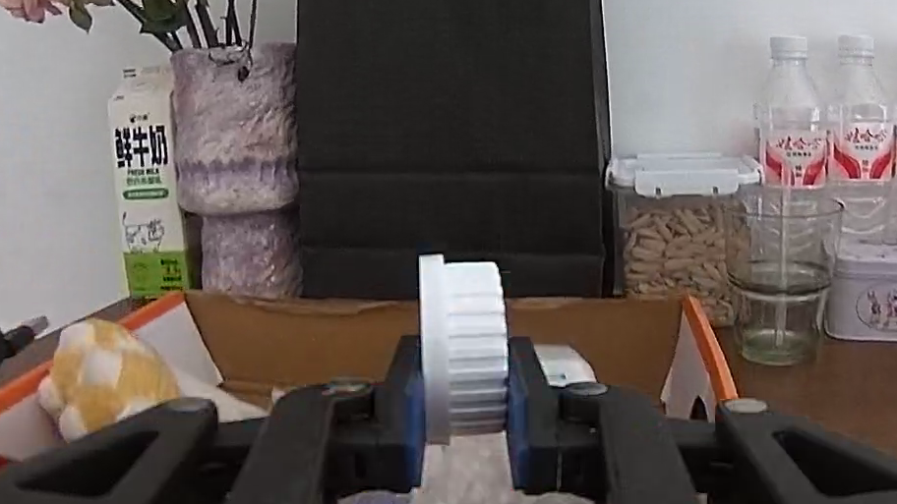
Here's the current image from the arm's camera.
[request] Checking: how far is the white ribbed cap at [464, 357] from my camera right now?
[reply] 114 millimetres.
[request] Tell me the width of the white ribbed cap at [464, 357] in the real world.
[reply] 14 millimetres.
